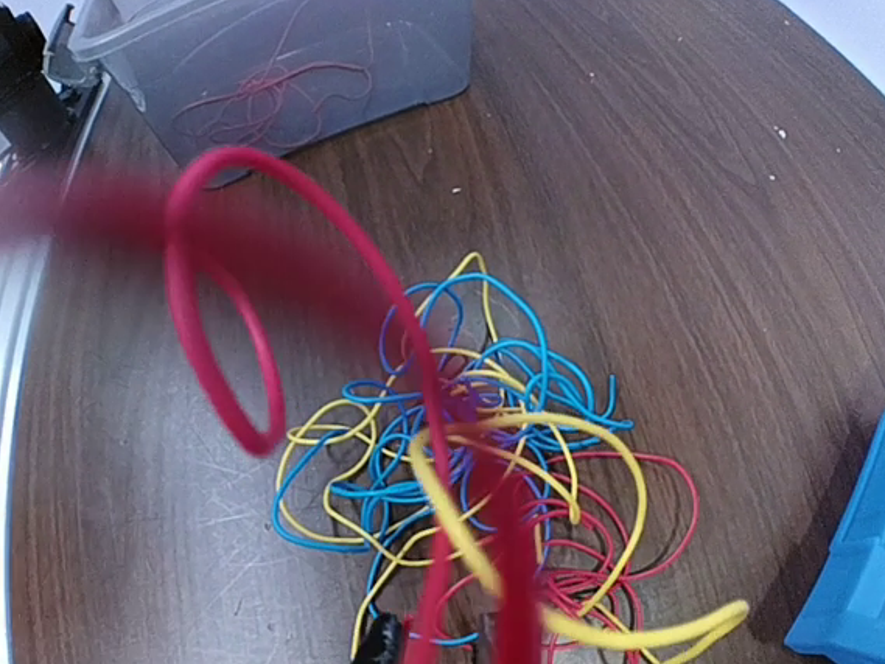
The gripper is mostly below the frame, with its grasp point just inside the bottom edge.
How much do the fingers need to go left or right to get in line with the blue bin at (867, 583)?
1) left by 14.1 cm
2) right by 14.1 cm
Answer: 2) right by 14.1 cm
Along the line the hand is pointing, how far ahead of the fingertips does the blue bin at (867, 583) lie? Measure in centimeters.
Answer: 1.8 cm.
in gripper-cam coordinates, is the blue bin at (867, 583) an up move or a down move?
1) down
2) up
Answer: 1) down
